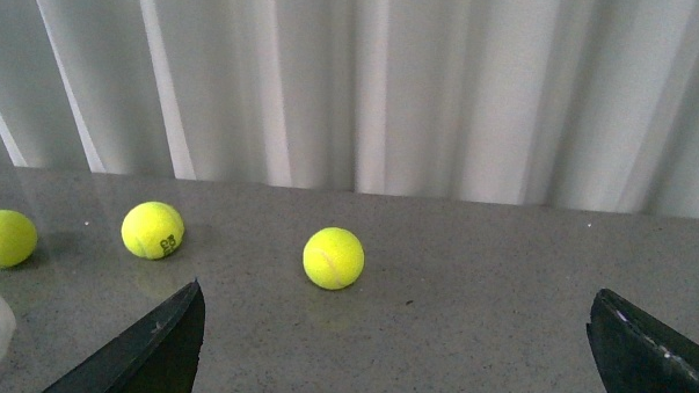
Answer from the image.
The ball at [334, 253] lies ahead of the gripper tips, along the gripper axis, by 32.6 cm.
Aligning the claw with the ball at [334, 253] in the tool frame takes 2.8 cm left and 23.5 cm down.
